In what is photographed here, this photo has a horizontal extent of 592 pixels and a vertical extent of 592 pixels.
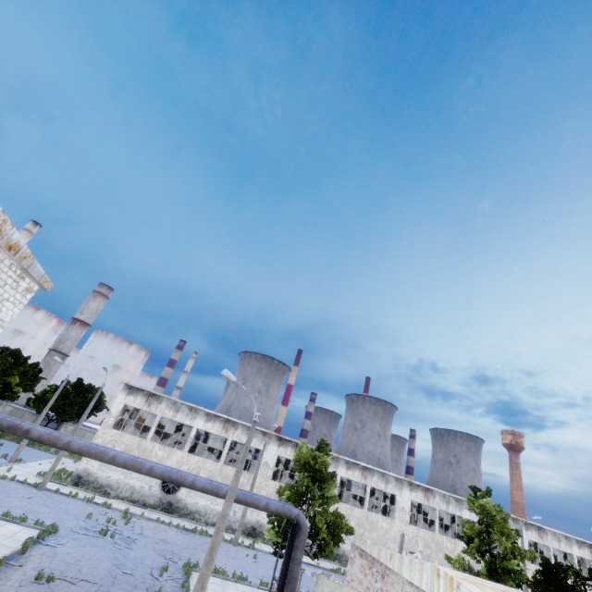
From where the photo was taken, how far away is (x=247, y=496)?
1564 cm

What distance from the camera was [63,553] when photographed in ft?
52.0

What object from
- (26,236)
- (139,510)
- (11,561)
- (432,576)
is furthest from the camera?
(26,236)

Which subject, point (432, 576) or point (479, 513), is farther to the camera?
point (479, 513)

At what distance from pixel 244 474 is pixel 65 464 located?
22.4 metres

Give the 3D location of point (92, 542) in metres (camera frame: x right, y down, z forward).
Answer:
(-12.52, 15.13, 18.17)

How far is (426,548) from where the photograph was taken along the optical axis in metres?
35.2

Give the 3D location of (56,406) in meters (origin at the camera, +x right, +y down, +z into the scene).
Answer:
(-35.42, 16.37, 43.84)

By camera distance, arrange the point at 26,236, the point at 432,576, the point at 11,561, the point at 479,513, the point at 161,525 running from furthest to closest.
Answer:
the point at 26,236 → the point at 161,525 → the point at 479,513 → the point at 11,561 → the point at 432,576

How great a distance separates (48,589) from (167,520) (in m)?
17.0

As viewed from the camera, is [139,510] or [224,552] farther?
[139,510]

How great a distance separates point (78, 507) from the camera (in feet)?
76.2

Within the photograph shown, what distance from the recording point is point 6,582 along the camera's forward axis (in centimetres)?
1222

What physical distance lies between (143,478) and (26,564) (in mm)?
17398

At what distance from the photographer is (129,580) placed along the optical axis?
15.4 metres

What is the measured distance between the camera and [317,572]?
26.8 meters

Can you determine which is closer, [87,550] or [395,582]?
[395,582]

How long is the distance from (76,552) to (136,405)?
55.6ft

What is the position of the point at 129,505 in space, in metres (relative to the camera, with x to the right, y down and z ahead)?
(-15.77, 19.90, 28.11)

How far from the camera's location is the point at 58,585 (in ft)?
42.9

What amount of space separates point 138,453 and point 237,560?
14543mm

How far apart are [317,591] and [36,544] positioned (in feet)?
51.1

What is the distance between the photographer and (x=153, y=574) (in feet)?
54.4
